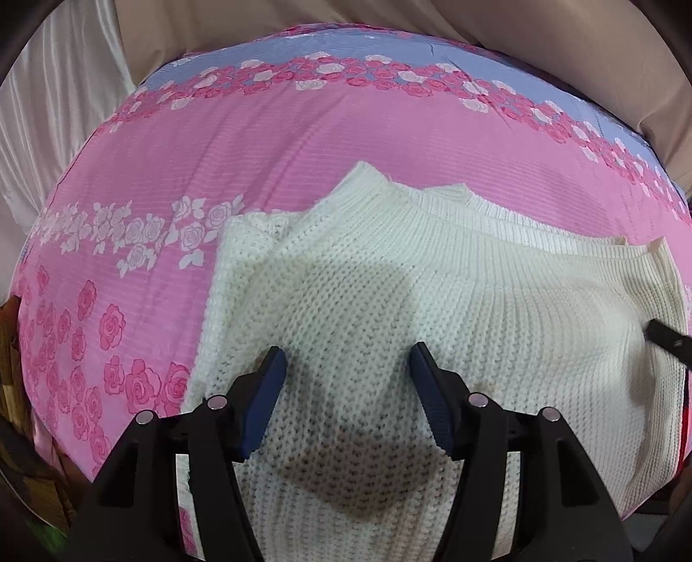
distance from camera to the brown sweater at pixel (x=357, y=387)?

not visible

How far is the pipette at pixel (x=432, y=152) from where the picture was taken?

no pipette in this image

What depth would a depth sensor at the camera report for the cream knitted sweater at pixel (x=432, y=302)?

12.2 centimetres

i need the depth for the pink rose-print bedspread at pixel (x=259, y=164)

18.7 centimetres

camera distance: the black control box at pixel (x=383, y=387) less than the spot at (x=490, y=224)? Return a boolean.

not visible

